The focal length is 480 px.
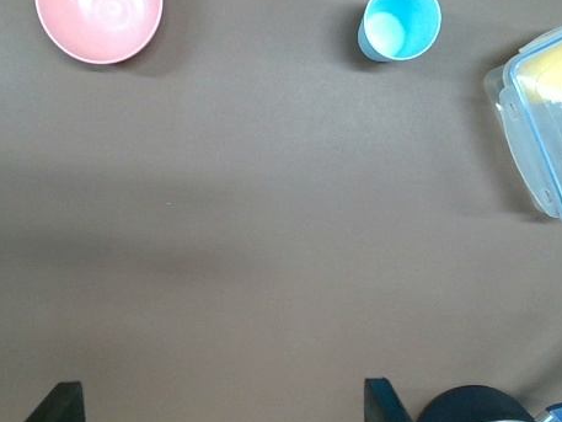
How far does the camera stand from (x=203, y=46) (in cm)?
54.2

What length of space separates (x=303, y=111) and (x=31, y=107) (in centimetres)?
32.1

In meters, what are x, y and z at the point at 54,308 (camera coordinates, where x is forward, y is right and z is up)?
(0.588, -0.288, -0.124)

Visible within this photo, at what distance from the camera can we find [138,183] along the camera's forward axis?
56.6 cm

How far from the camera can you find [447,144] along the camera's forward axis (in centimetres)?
57.3

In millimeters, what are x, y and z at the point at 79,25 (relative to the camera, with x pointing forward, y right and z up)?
(514, -224, 206)

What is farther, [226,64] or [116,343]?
[116,343]

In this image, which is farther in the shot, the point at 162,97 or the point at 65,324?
the point at 65,324

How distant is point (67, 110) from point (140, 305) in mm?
254

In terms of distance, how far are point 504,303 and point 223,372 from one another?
368 mm

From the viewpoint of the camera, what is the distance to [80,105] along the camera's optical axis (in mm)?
547

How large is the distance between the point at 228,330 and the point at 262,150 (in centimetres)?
23.0

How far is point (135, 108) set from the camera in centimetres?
55.1

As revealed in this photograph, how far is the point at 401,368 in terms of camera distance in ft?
2.033

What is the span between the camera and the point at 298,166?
0.571 m

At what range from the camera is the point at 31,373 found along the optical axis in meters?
0.601

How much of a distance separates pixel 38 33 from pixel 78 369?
417 millimetres

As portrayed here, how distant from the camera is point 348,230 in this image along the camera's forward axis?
1.923 feet

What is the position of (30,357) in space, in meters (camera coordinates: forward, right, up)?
(0.598, -0.326, -0.190)

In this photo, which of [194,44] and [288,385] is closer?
[194,44]

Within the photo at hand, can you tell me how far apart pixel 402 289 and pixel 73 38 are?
48.5 cm
